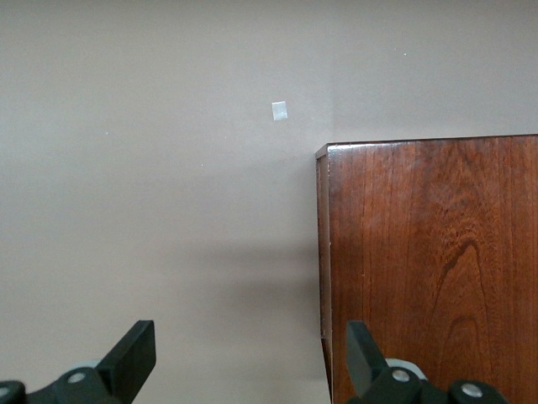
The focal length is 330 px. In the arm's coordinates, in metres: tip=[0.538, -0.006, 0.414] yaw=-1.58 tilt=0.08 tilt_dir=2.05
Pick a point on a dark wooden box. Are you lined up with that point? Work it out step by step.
Dark wooden box: pixel (429, 222)
Where the gripper would land: (283, 210)
Error right in the image ≈ 0.172 m
Error up in the image ≈ 0.015 m (measured in the arm's xy plane; from this camera angle, the point appears below the landing spot)
Image right, in the arm's axes = (cos(yaw), sin(yaw)) = (cos(-1.58), sin(-1.58)) = (-0.009, -1.000)
Image up, in the arm's axes = (-sin(yaw), cos(yaw)) = (1.000, -0.009)
Move = error right · image right + error up · image up = 0.172 · (-0.009, -1.000) + 0.015 · (1.000, -0.009) = (0.013, -0.172) m
New position = tip + move = (0.538, -0.006) + (0.013, -0.172) = (0.551, -0.178) m
Distance to move = √(0.013² + (-0.172)²) = 0.172 m
Lined up (within 0.02 m)? 0.172 ≥ 0.02, so no
